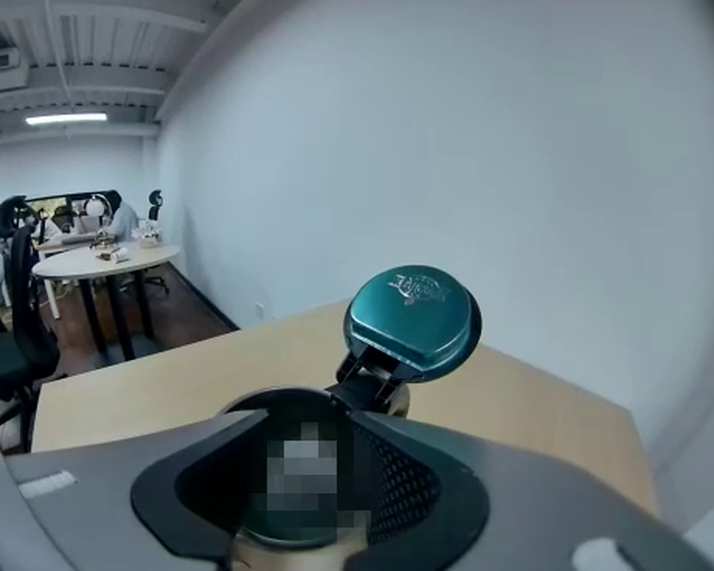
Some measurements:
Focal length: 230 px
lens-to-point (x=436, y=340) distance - 13.4 centimeters
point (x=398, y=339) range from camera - 14.0 centimeters
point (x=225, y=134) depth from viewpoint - 145.4 centimeters
